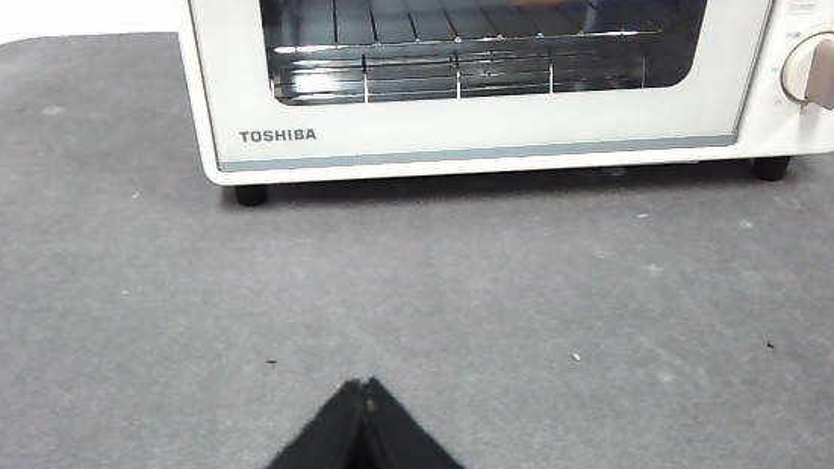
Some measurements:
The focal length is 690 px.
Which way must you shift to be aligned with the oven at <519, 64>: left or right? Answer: right
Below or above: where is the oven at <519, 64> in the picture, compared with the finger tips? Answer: Above
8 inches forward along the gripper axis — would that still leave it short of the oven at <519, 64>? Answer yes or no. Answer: Yes
